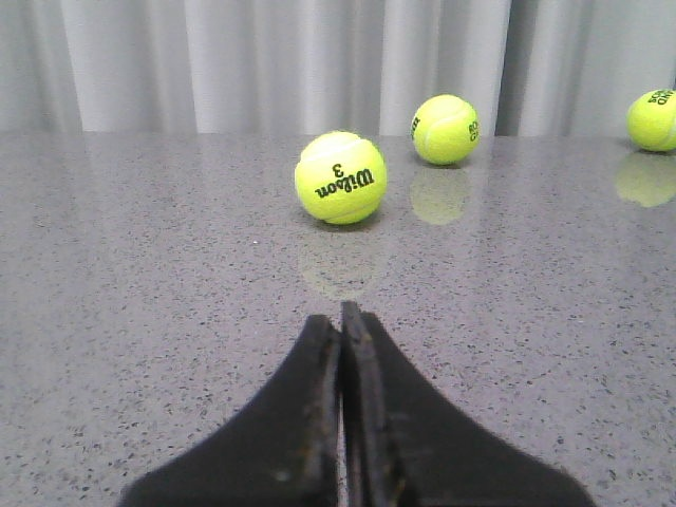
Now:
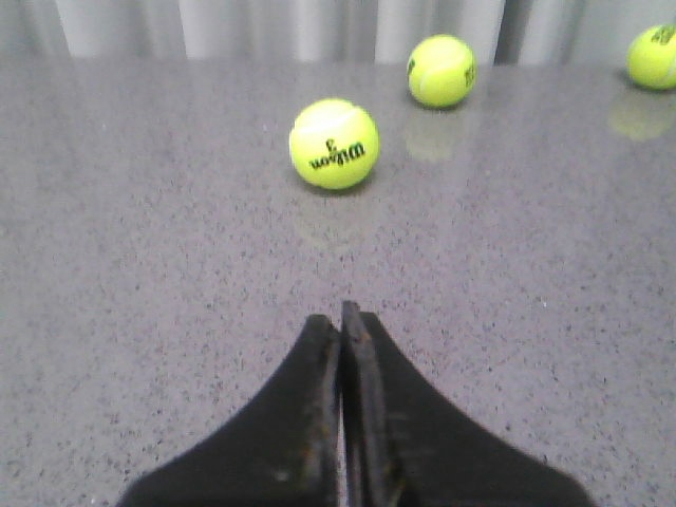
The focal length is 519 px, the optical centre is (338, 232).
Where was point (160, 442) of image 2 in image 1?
[131, 456]
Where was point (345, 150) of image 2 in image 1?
[353, 176]
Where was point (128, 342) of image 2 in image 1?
[107, 357]
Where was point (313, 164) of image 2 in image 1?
[319, 192]
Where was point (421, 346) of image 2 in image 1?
[446, 360]
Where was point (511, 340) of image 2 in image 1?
[549, 355]
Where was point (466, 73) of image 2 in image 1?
[470, 127]
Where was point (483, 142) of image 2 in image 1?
[492, 190]
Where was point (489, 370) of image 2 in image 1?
[527, 383]
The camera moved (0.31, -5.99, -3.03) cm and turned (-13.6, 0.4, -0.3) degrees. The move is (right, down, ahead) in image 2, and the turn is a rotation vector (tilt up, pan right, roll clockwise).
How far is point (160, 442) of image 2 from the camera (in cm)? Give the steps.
Same point in image 1: (131, 456)
Lens distortion: small
With the camera's turn undone = (131, 456) rotated by (13.6, -0.4, 0.3) degrees = (140, 321)
Disparity in y = 321 - 442 = -121 px
Pixels from centre = 321 - 232 = 89 px
Depth = (focal length * move down - pixels from centre * move ahead) / disparity = (519 * (-5.99) - 89 * (-3.03)) / (-121) = (-3108.81 - (-269.67)) / (-121) = -2839.14 / (-121) = 23.5 cm
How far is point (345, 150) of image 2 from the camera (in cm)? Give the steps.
Same point in image 1: (353, 176)
Lens distortion: small
With the camera's turn undone = (353, 176) rotated by (13.6, -0.4, 0.3) degrees = (351, 46)
Disparity in y = 46 - 150 = -104 px
Pixels from centre = 46 - 232 = -186 px
Depth = (focal length * move down - pixels from centre * move ahead) / disparity = (519 * (-5.99) - (-186) * (-3.03)) / (-104) = (-3108.81 - 563.58) / (-104) = -3672.39 / (-104) = 35.3 cm
